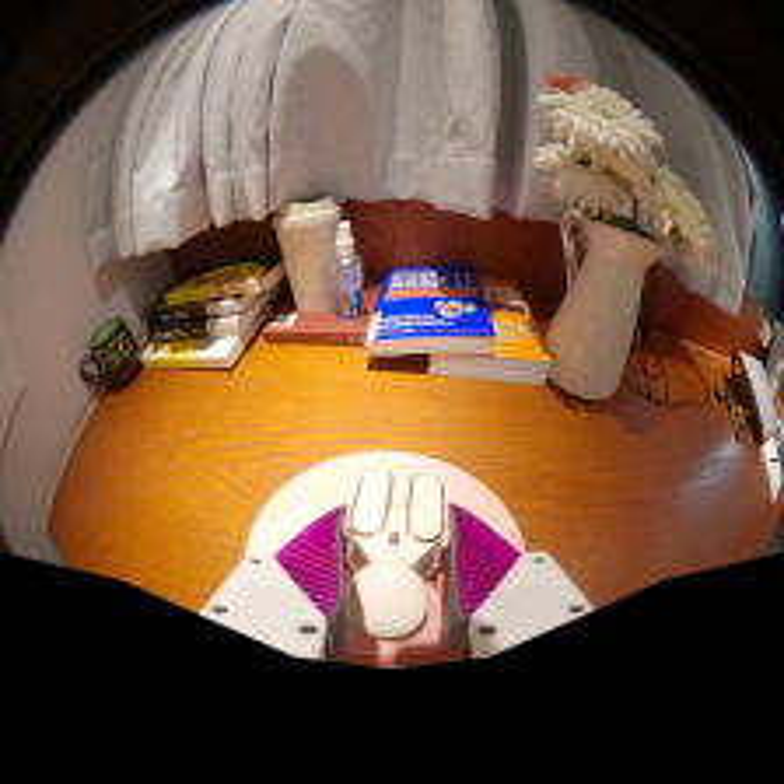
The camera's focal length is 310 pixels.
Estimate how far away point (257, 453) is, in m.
0.287
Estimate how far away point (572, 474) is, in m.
0.263
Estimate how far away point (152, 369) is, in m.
0.387
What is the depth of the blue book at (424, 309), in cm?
39.2
